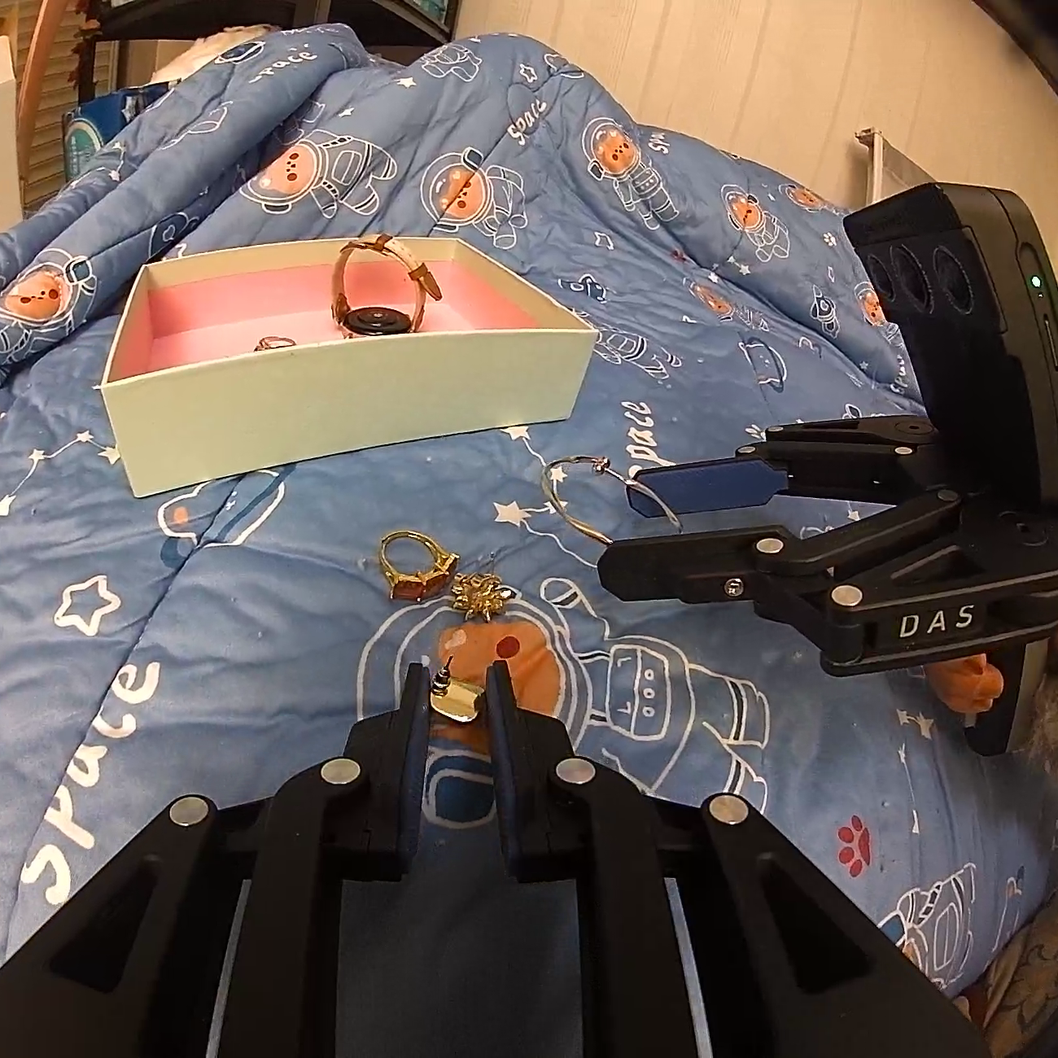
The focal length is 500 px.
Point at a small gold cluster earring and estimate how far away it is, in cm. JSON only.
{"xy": [478, 599], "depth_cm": 15.2}
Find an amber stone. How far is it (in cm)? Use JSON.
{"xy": [417, 566], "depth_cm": 15.8}
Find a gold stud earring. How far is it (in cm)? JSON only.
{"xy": [458, 701], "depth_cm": 12.1}
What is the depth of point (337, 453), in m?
0.19
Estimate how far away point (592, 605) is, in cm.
15.8
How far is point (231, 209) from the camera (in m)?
0.26
